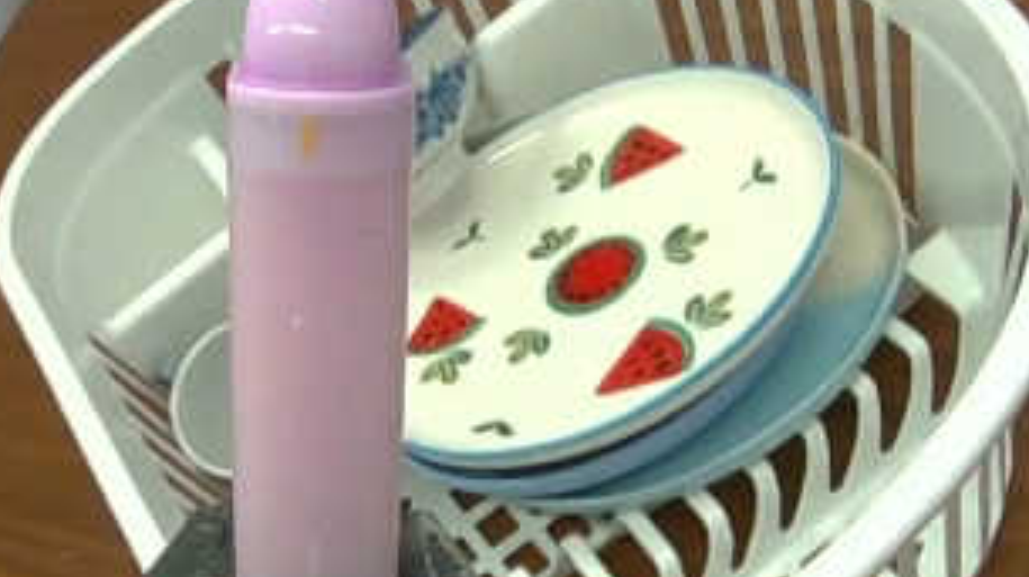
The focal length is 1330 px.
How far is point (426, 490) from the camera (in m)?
0.58
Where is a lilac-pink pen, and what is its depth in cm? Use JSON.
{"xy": [322, 106], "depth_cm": 9.8}
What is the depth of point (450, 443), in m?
0.48
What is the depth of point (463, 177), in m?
0.58
